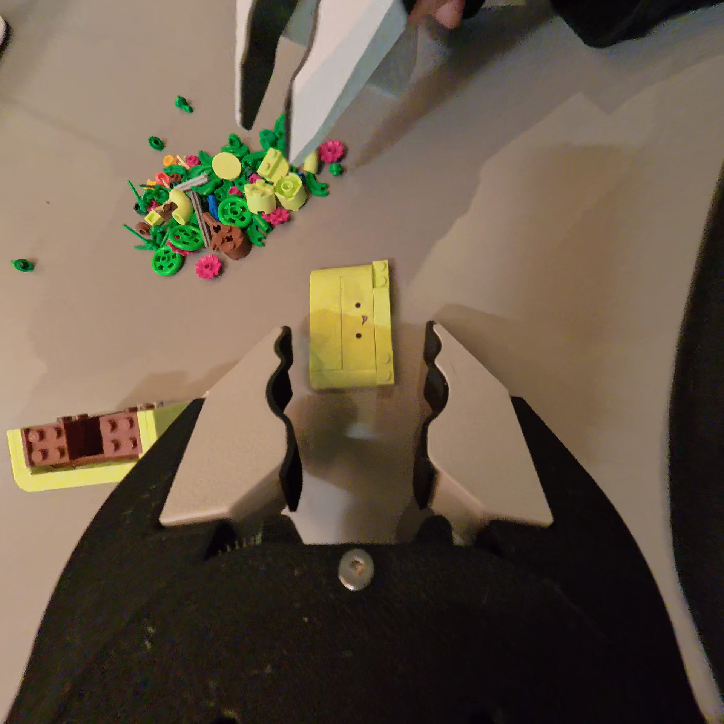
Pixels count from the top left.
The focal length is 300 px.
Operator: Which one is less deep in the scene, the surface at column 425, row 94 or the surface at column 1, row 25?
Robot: the surface at column 425, row 94
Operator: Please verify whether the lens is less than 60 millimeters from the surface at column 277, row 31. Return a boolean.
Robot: false
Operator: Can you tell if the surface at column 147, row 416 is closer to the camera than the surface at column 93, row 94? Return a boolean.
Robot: true
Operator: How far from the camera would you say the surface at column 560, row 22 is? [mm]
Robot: 175 millimeters
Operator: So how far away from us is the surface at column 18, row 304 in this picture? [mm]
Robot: 191 millimeters
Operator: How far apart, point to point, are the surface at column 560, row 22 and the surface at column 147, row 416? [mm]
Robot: 298 millimeters
